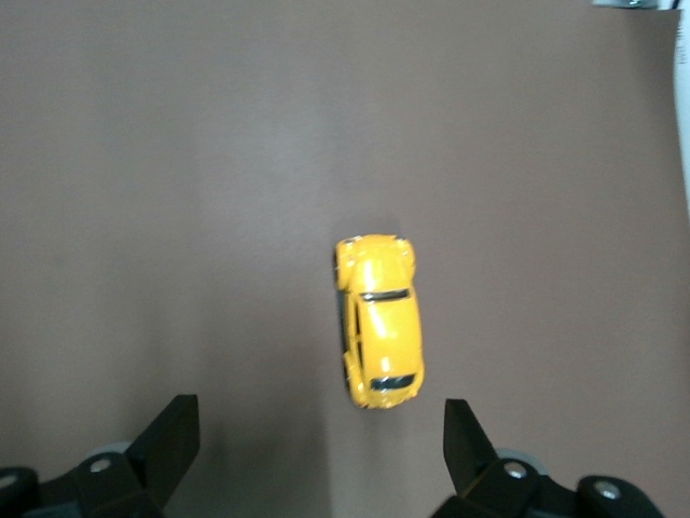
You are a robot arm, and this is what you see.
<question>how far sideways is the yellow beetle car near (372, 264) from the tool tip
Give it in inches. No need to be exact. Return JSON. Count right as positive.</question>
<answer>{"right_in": 1}</answer>
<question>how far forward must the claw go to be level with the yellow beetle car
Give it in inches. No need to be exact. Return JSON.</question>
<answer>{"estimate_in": 3}</answer>
